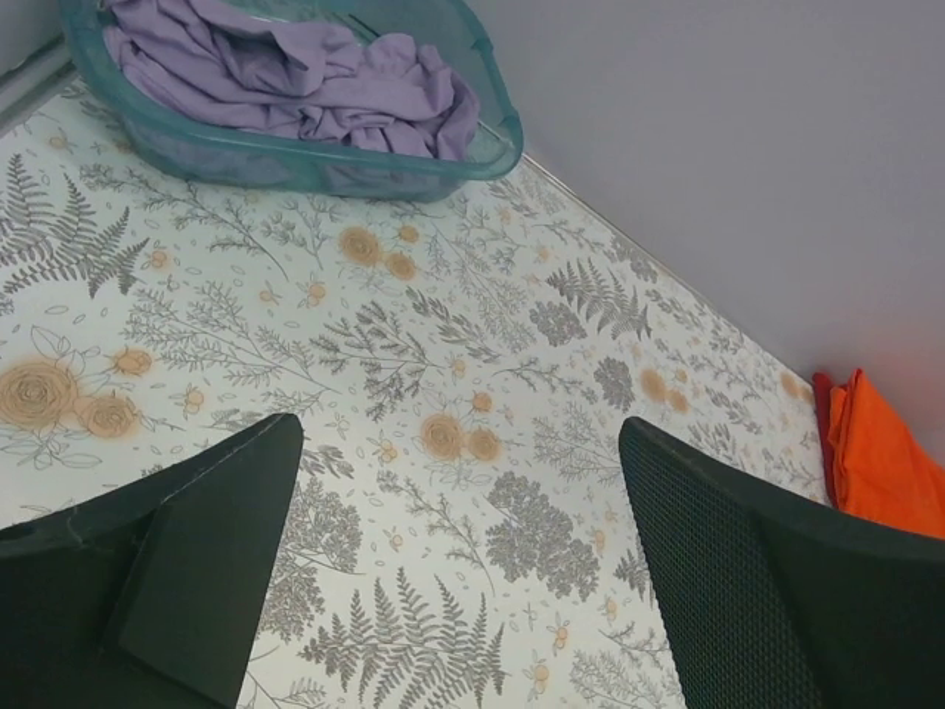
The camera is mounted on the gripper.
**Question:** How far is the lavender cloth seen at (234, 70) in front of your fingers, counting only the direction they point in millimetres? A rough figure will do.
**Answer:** 399 mm

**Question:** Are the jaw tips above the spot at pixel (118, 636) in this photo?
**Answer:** yes

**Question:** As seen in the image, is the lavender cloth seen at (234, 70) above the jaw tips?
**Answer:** yes

